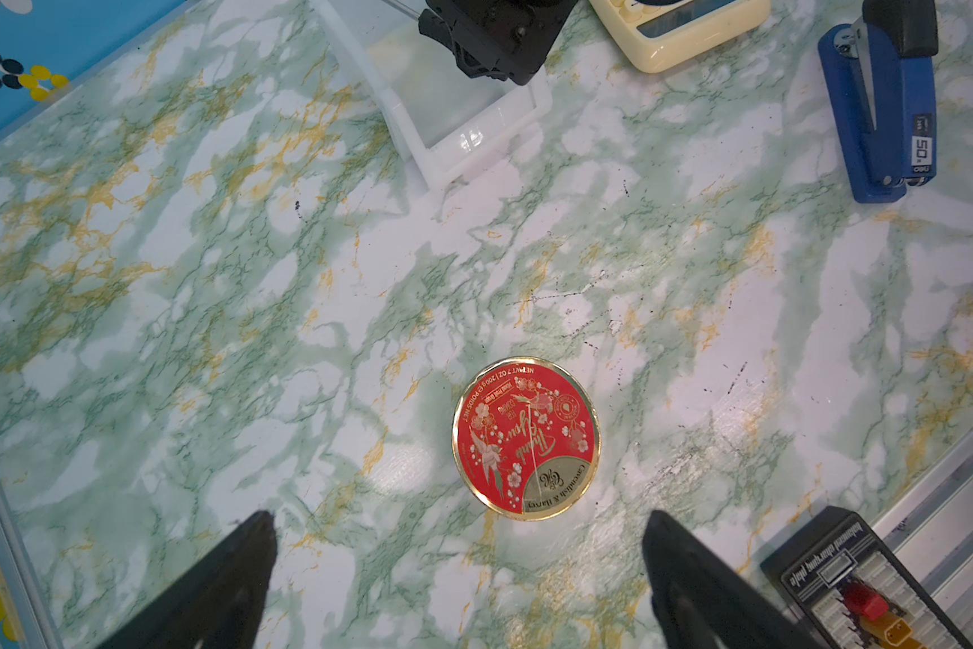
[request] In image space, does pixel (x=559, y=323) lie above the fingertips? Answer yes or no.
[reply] Yes.
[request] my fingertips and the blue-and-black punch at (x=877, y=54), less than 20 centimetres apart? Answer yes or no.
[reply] No.
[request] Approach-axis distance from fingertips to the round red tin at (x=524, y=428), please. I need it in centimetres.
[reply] 13.3
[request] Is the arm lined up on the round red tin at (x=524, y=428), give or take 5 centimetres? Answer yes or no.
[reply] No.
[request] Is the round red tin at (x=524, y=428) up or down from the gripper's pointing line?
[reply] down
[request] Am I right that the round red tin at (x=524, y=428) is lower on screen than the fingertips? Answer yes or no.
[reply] No.
